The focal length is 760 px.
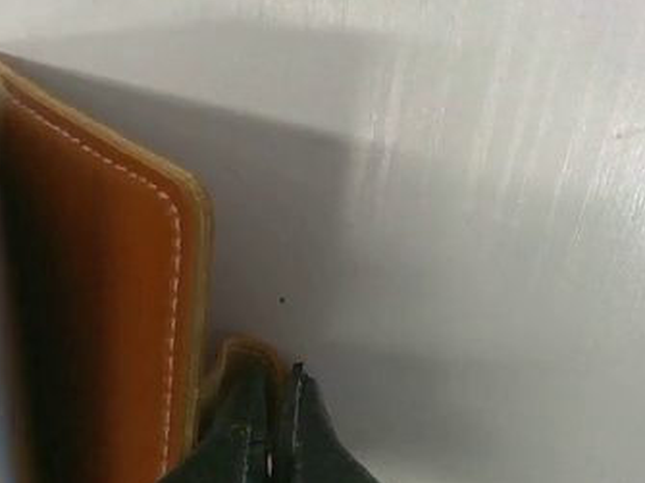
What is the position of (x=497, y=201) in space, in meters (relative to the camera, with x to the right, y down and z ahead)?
(0.028, -0.006, 0.123)

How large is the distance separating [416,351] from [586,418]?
0.106 feet

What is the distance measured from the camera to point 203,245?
11.8cm

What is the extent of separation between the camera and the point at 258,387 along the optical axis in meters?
0.135

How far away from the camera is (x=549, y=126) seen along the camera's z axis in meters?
0.116

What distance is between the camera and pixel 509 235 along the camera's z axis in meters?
0.125

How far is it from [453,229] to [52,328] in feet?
0.247

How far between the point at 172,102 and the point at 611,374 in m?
0.089

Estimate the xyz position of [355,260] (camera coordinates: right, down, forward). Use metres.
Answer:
(0.006, 0.004, 0.134)

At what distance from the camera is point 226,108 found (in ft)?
0.425

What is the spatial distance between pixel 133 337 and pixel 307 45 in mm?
56

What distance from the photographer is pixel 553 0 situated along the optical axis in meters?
0.110

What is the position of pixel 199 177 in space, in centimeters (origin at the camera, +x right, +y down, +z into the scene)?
(-2.2, -1.1, 13.6)

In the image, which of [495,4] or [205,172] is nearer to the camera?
[495,4]

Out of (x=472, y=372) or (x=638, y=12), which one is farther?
(x=472, y=372)

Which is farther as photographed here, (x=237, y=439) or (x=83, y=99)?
(x=83, y=99)

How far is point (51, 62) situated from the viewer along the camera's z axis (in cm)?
13.5

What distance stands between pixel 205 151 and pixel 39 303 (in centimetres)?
4.2

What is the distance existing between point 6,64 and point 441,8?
0.257 ft

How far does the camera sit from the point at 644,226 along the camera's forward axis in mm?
118

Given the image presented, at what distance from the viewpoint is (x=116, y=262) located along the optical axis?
0.123 meters
